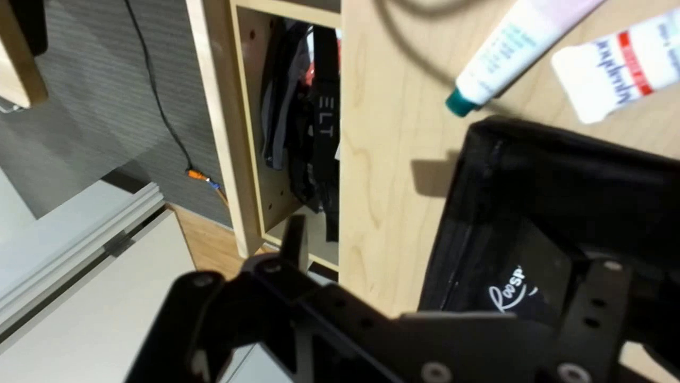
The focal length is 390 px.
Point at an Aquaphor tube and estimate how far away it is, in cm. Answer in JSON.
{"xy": [621, 69], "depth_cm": 12.7}
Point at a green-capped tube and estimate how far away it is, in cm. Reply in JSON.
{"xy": [497, 64], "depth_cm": 14.5}
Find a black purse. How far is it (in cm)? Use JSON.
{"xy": [532, 202], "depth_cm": 16.3}
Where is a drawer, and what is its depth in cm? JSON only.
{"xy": [234, 133], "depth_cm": 43.7}
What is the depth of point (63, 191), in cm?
249.9
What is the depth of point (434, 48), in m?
0.165
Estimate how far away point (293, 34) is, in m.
0.425
